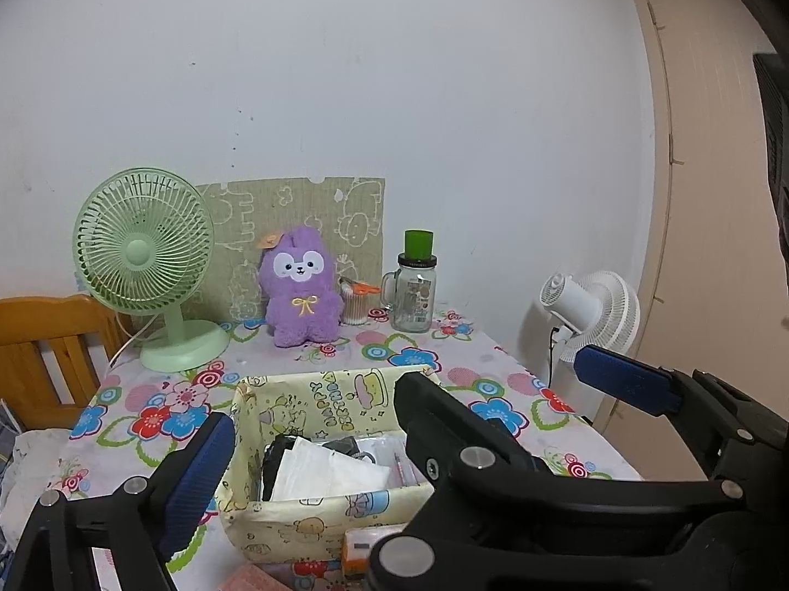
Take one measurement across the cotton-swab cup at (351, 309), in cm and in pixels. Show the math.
True size ~ 9.2 cm
Endpoints: (347, 325), (359, 281)
Apparent size = sqrt((359 - 347)**2 + (325 - 281)**2) = 46 px
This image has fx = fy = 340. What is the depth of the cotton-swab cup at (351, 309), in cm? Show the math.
Depth = focal length * true size / apparent size = 340 * 9.2 / 46 = 68.0 cm
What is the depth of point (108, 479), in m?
0.279
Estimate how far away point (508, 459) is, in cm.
6.2
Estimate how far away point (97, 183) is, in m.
0.485
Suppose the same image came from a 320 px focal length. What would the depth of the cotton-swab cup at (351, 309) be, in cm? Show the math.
Depth = focal length * true size / apparent size = 320 * 9.2 / 46 = 64.0 cm
